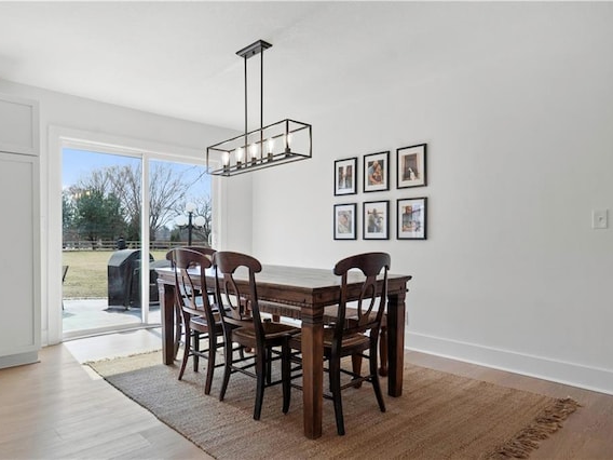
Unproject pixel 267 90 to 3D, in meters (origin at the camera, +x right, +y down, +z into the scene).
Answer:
(-0.37, -1.32, 3.98)

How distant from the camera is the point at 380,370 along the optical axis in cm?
308

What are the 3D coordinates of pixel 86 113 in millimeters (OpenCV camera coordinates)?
(-2198, -1161, 4175)

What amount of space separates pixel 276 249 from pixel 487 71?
9.89ft

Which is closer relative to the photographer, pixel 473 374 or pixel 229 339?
pixel 229 339

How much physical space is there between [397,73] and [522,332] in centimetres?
230

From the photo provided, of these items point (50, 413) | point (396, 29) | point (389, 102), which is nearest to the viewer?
point (50, 413)

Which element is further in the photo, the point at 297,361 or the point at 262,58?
the point at 262,58

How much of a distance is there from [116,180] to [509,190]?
3.87 m

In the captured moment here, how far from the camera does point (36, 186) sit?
131 inches

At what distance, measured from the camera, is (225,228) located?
537 centimetres

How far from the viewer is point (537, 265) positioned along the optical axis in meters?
3.18

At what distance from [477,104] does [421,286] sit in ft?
5.34

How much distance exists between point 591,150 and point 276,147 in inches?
132

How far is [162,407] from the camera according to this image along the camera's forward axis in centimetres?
244

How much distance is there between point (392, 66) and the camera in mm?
3463

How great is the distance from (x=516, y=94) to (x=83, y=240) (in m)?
4.17

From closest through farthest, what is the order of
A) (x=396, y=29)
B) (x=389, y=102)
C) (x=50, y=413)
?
(x=50, y=413) < (x=396, y=29) < (x=389, y=102)

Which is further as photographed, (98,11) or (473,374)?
(473,374)

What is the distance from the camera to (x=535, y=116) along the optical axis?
10.5 feet

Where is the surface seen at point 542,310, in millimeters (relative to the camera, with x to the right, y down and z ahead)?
(1731, 591, 3155)

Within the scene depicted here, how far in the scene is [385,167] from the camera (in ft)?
13.5

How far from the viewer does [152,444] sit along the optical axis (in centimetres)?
203
